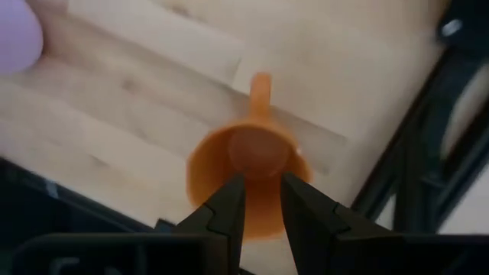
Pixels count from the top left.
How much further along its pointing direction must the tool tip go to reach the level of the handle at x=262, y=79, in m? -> About 0.150 meters.
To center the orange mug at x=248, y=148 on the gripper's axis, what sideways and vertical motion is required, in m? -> Left: 0.004 meters, then down: 0.044 meters.
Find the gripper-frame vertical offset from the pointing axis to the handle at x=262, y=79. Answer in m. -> Up: 0.026 meters.
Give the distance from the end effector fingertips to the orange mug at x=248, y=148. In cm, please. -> About 15.0 centimeters.
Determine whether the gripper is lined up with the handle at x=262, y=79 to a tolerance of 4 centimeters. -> Yes.
